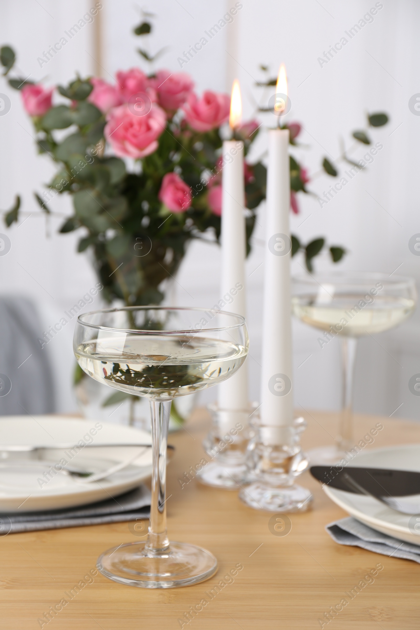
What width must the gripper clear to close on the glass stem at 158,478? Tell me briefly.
8 mm or so.

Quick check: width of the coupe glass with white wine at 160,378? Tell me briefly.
Around 87 mm, I'd say.

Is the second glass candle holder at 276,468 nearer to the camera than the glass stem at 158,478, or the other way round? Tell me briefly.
Looks like the glass stem.

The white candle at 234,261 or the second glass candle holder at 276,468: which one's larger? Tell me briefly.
I think the white candle.

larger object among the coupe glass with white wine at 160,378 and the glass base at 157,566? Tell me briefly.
The coupe glass with white wine is the larger one.

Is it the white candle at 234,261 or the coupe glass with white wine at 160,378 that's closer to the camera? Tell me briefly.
Going with the coupe glass with white wine.

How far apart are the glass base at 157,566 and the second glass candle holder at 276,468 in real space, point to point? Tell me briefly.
approx 138 mm

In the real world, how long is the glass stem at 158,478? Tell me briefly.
Looks like 92 mm.

